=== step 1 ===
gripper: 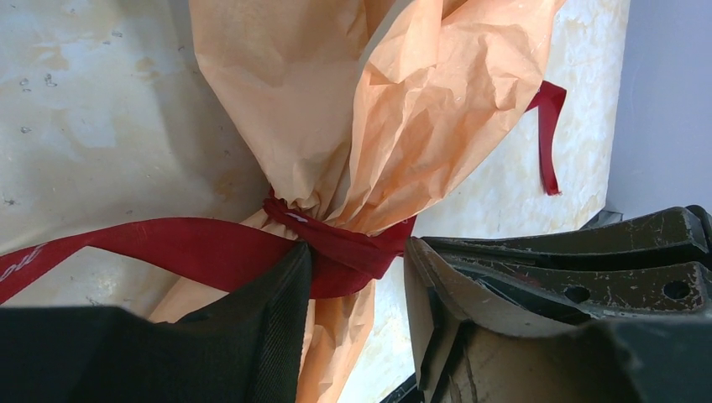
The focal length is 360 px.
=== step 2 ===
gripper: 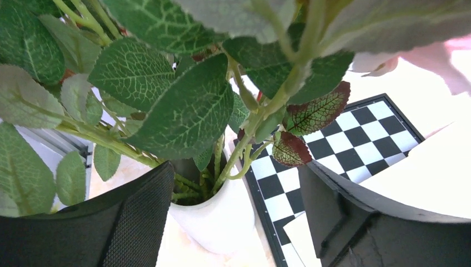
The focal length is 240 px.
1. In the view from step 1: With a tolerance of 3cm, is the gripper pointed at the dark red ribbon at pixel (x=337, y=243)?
Yes.
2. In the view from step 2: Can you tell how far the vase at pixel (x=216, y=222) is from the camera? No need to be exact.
The range from the camera to the vase at pixel (x=216, y=222) is 23cm.
